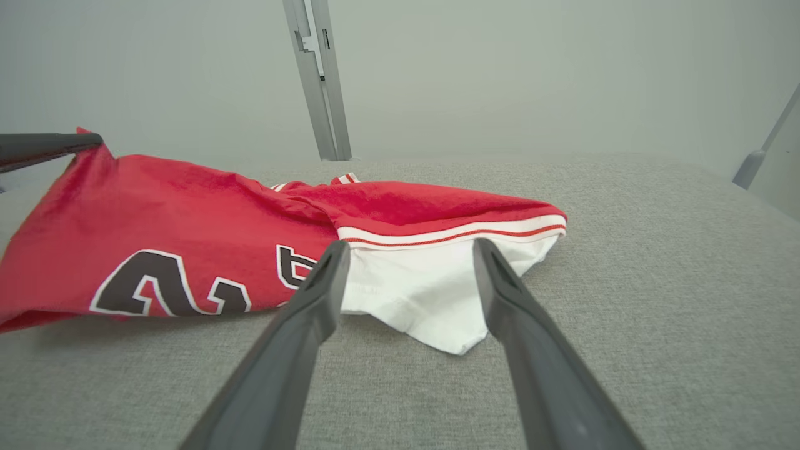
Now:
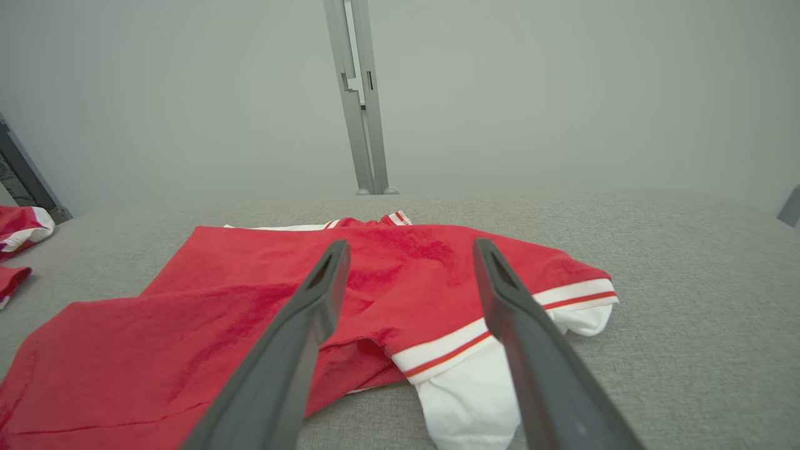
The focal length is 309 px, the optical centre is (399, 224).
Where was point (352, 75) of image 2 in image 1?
[307, 33]
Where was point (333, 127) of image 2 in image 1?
[290, 93]
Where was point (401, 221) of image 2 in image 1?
[350, 181]
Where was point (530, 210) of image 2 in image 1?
[487, 173]
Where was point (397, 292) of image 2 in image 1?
hidden
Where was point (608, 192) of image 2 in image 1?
[566, 154]
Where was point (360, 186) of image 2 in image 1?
[322, 157]
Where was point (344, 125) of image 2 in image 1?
[302, 90]
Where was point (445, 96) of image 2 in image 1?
[408, 59]
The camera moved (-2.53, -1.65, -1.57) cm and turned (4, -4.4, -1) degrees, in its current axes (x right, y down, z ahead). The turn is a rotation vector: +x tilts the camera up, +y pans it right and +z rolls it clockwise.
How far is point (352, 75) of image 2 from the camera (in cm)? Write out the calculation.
Same point in image 1: (307, 33)
Lens distortion: small
Corrected for the turn = (307, 33) rotated by (-4, 4.4, 1) degrees = (338, 64)
Disparity in x = 338 − 352 = -14 px
Pixels from centre = 338 − 399 = -61 px
Depth = (focal length × move right − pixels from centre × move ahead) ÷ disparity = (309 × (-2.53) − (-61) × (-1.57)) ÷ (-14) = (-781.77 − 95.77) ÷ (-14) = -877.54 ÷ (-14) = 62.7 cm
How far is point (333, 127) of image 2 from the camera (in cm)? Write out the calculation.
Same point in image 1: (290, 93)
Lens distortion: small
Corrected for the turn = (290, 93) rotated by (-4, 4.4, 1) degrees = (320, 119)
Disparity in x = 320 − 333 = -13 px
Pixels from centre = 320 − 399 = -79 px
Depth = (focal length × move right − pixels from centre × move ahead) ÷ disparity = (309 × (-2.53) − (-79) × (-1.57)) ÷ (-13) = (-781.77 − 124.03) ÷ (-13) = -905.8 ÷ (-13) = 69.7 cm
